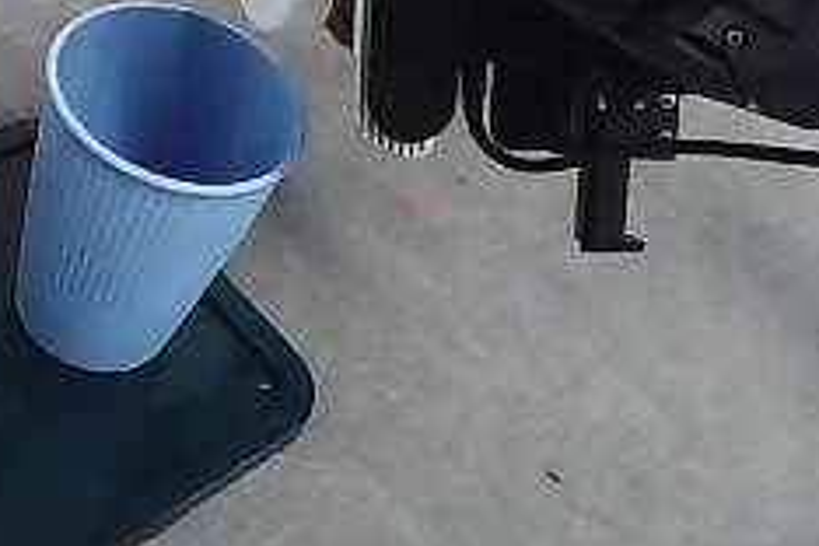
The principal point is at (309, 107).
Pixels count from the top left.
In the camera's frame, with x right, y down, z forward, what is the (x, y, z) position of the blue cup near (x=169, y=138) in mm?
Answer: (-48, 11, 539)
